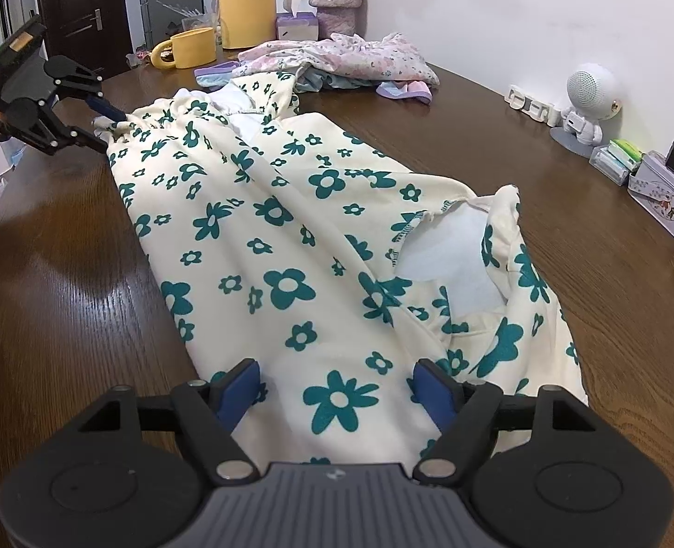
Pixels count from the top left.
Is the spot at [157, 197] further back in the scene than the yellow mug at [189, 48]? nope
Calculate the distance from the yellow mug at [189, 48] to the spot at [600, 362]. roughly 78.3 centimetres
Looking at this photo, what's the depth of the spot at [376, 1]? Estimated at 64.8 centimetres.
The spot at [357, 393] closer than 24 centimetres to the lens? yep
